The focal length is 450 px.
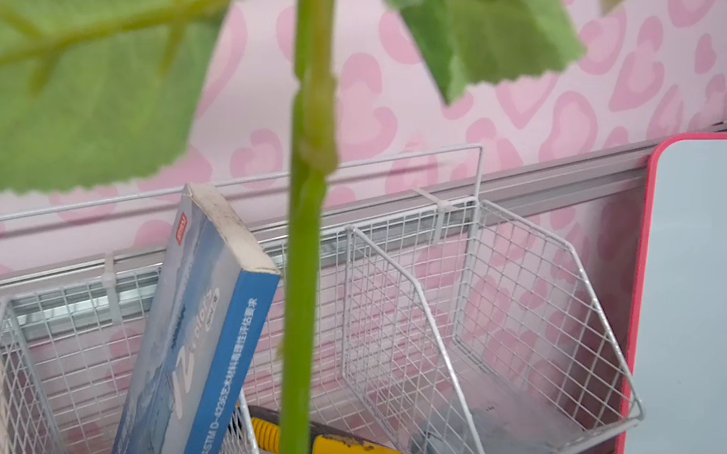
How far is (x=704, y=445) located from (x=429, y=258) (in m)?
0.305

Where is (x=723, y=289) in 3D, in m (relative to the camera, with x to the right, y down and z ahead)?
(0.310, 0.053, 0.450)

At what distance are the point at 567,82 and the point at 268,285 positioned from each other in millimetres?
376

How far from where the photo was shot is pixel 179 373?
18.7 centimetres

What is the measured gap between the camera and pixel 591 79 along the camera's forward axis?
0.451 meters

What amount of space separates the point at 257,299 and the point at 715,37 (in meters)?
0.562

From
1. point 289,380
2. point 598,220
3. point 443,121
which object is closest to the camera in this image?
point 289,380

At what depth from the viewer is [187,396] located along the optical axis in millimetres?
176

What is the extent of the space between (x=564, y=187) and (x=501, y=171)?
0.051 metres

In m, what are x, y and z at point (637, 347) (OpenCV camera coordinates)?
(0.247, 0.105, 0.460)

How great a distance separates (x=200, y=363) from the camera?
170 mm

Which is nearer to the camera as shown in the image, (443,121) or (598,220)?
(443,121)

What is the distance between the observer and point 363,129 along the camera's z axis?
348 mm

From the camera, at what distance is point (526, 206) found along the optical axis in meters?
0.396

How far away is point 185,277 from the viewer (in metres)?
0.201

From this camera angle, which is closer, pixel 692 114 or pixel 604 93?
pixel 604 93

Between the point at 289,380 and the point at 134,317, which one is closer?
the point at 289,380

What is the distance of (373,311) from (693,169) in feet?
0.984

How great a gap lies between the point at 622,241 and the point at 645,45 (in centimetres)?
18.6

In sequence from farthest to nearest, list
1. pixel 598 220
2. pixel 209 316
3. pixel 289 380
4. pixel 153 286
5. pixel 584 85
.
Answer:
pixel 598 220 > pixel 584 85 > pixel 153 286 > pixel 209 316 > pixel 289 380

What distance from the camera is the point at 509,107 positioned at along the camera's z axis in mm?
414

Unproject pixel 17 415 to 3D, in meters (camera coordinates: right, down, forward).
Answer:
(-0.179, 0.092, 0.202)

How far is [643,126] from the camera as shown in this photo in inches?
19.90
